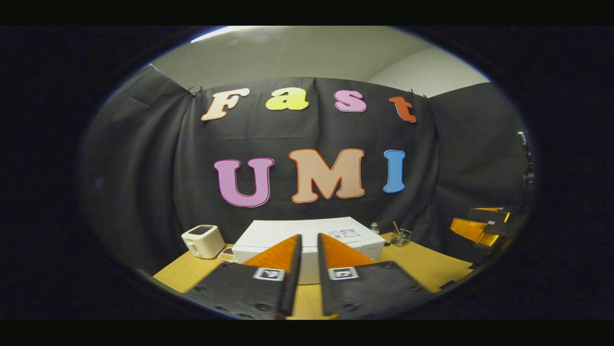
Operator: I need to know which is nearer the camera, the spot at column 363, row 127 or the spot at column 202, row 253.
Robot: Depth-wise, of the spot at column 363, row 127 and the spot at column 202, row 253, the nearer is the spot at column 202, row 253.
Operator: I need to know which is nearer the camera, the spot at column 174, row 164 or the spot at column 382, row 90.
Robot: Depth-wise, of the spot at column 174, row 164 and the spot at column 382, row 90, the nearer is the spot at column 174, row 164.
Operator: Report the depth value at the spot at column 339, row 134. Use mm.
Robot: The scene depth at the spot at column 339, row 134 is 704 millimeters.
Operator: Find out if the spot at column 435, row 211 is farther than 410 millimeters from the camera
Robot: Yes.
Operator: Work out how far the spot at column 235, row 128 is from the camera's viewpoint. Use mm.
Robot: The spot at column 235, row 128 lies at roughly 652 millimeters from the camera.
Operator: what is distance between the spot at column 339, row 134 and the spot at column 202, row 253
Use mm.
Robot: In the real scene, the spot at column 339, row 134 and the spot at column 202, row 253 are separated by 869 millimeters, point to point.
